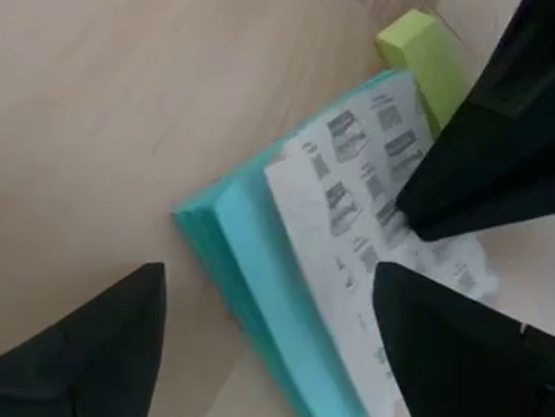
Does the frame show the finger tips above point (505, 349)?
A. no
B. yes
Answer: B
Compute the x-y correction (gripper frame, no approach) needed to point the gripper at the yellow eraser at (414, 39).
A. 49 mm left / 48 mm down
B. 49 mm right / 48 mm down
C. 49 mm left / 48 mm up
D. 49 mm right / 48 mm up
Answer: D
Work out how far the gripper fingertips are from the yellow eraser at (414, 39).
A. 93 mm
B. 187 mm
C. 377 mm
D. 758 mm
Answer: A
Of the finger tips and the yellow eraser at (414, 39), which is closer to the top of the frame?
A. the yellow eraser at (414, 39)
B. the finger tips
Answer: A
